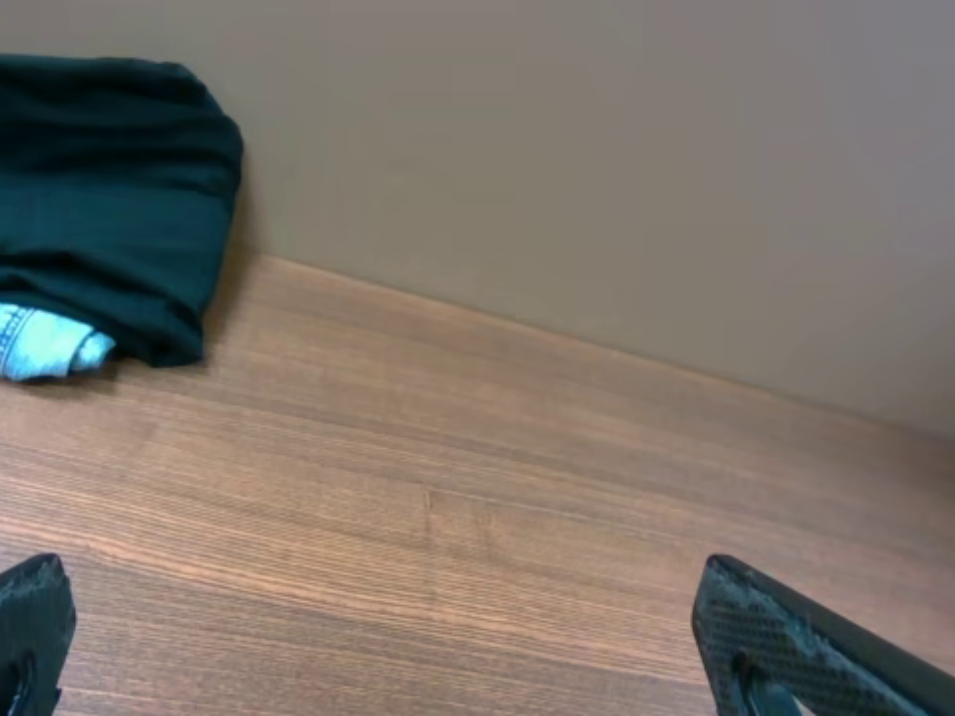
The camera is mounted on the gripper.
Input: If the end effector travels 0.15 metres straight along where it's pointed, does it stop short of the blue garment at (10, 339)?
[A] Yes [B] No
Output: [A] Yes
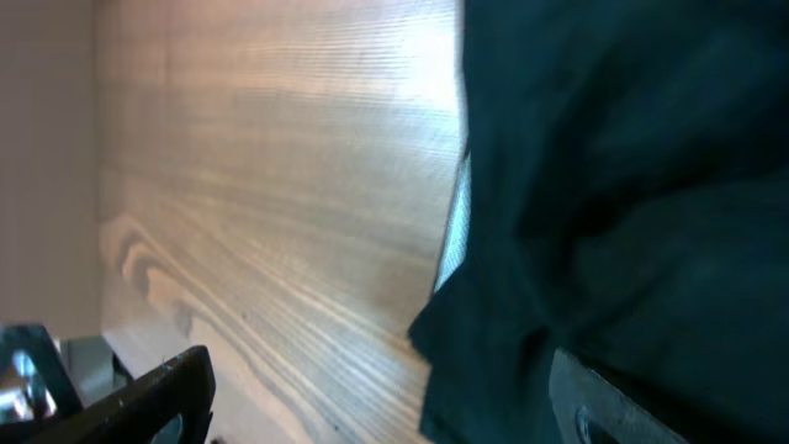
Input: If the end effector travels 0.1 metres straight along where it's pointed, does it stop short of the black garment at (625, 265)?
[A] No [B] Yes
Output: [A] No
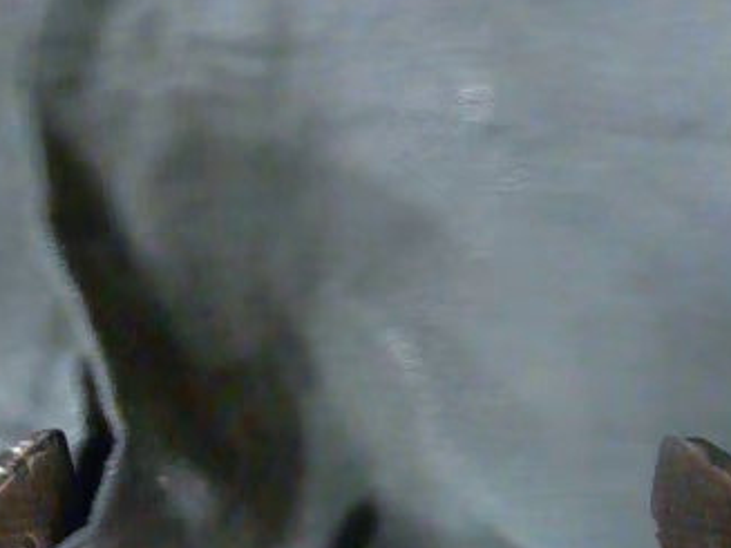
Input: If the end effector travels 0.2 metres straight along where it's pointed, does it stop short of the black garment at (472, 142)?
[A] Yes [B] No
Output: [B] No
